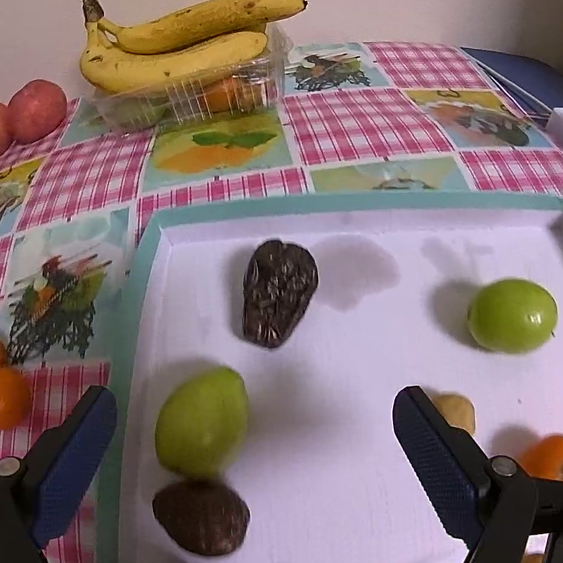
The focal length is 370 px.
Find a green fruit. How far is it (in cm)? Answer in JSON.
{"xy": [201, 422], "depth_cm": 13.8}
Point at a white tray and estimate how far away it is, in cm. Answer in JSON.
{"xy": [345, 554], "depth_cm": 12.9}
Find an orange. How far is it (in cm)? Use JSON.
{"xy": [2, 389], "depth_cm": 16.8}
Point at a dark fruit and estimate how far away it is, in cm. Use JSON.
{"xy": [205, 517], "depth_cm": 12.4}
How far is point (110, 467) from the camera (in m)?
0.148
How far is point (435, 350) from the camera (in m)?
0.172
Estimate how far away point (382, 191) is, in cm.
19.6
